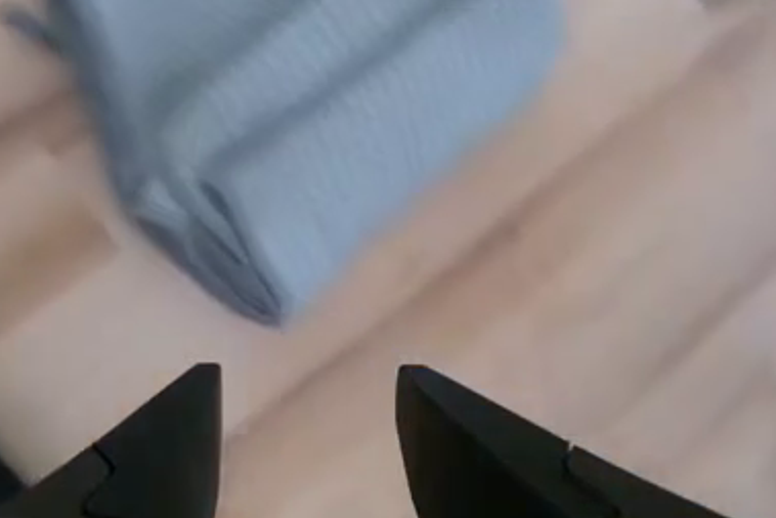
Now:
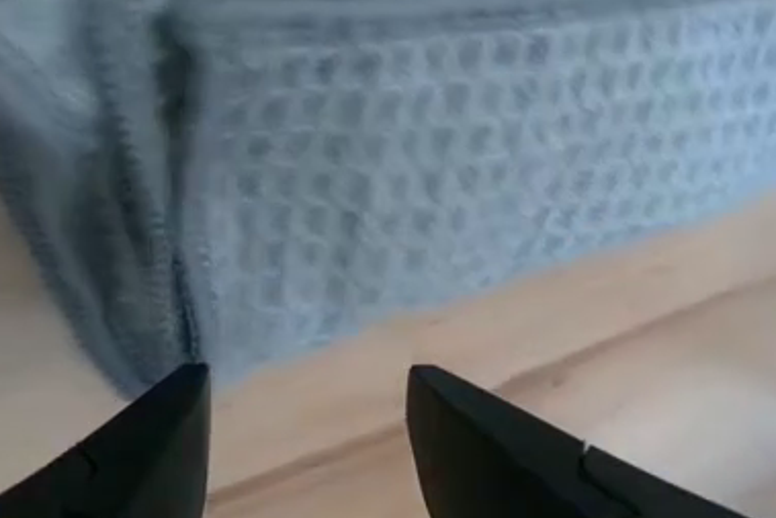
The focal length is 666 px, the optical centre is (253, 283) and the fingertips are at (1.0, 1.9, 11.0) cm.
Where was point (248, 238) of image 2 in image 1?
[276, 235]
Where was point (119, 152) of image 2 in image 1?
[205, 227]
